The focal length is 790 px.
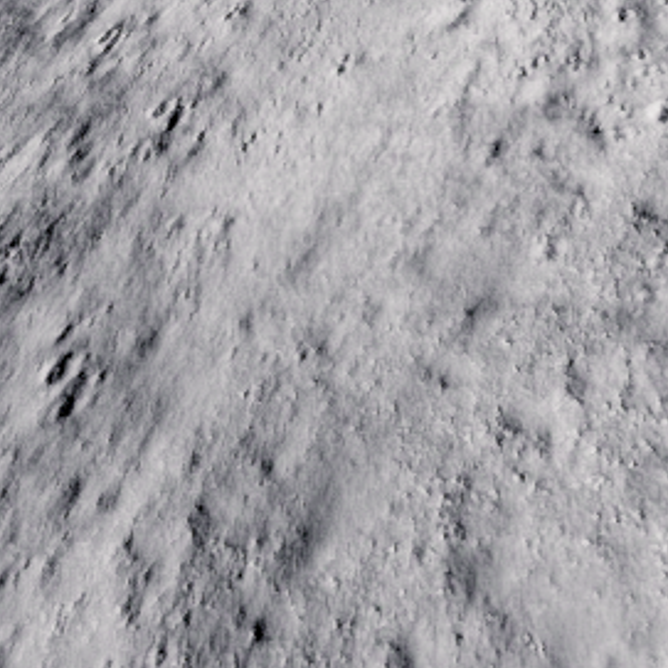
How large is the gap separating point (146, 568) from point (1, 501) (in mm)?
3852

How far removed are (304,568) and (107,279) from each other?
933 centimetres

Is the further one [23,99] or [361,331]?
[23,99]

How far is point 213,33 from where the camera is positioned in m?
24.0

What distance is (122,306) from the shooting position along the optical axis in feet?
55.6

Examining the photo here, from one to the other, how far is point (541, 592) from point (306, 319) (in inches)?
264

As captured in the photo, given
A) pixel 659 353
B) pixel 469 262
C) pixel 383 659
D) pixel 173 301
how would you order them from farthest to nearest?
1. pixel 173 301
2. pixel 469 262
3. pixel 659 353
4. pixel 383 659

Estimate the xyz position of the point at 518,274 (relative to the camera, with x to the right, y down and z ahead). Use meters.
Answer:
(3.02, -0.97, 12.39)

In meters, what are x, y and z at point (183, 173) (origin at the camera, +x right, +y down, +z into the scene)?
(-3.42, -3.85, 19.31)

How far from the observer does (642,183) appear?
12198 millimetres

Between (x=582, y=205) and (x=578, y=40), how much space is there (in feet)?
16.1

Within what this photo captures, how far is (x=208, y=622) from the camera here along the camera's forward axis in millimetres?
10956

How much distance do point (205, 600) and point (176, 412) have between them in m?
3.74

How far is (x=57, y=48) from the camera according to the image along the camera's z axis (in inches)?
1153

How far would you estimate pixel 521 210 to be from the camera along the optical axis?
1328 cm

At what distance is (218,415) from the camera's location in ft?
44.4

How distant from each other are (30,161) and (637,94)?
56.5 feet

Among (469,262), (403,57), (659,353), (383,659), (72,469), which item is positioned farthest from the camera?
(403,57)

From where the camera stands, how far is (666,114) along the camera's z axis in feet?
42.1

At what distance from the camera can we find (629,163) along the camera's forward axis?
12.6 m

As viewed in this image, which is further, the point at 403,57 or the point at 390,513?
the point at 403,57

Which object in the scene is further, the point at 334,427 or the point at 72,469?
the point at 72,469

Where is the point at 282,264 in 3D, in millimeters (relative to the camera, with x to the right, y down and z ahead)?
(-890, -1361, 15406)
